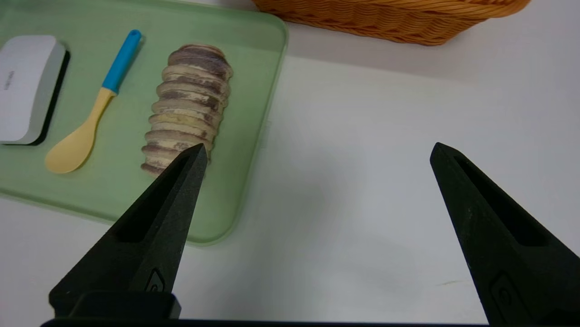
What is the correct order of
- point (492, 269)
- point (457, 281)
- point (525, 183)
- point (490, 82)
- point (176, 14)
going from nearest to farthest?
point (492, 269), point (457, 281), point (525, 183), point (490, 82), point (176, 14)

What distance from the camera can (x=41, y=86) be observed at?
1.026ft

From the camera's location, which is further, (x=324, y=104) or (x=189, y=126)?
(x=324, y=104)

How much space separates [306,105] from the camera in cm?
31.9

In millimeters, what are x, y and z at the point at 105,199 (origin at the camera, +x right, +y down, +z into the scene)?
(-192, 35, 299)

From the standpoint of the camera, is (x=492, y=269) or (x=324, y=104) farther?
(x=324, y=104)

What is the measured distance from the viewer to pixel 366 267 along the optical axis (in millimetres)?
268

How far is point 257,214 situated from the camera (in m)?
0.29

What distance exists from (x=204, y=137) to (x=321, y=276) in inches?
6.69

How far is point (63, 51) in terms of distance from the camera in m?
0.34

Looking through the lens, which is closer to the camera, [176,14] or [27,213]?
[27,213]

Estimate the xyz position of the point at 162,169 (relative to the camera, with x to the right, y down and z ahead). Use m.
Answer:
(-0.118, 0.004, 0.266)

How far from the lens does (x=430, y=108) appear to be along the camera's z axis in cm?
31.0

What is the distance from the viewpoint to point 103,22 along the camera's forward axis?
14.40 inches

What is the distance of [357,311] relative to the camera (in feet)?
0.84

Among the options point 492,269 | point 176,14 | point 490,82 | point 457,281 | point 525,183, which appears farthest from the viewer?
point 176,14

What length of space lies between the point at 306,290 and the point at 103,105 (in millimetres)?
290

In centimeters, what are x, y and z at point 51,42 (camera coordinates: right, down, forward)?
(-27.3, -14.0, 33.1)

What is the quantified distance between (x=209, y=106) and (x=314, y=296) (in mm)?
204

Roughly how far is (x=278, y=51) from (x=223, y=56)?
0.208 feet

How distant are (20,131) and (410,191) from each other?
0.40 meters

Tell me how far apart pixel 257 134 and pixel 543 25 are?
0.35m

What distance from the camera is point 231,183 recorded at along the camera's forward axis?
0.30 meters
